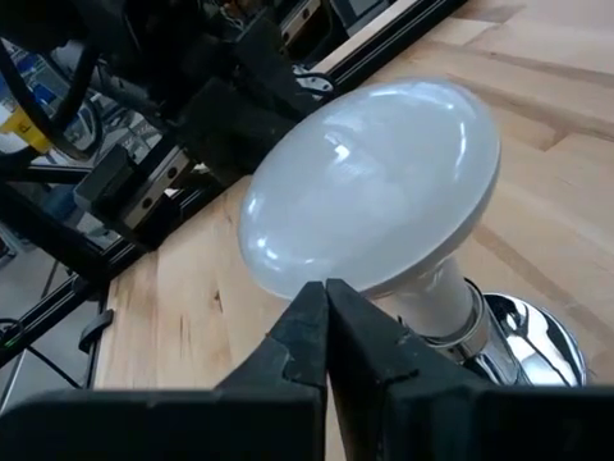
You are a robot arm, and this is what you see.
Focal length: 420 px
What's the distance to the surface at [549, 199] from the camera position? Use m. Approximately 0.296 m
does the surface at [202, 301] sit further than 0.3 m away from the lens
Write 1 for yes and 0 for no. 1
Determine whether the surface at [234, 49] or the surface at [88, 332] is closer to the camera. The surface at [234, 49]
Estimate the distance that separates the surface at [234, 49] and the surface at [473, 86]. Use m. Approximately 0.325 m
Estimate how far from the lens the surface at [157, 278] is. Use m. Approximately 0.543 m
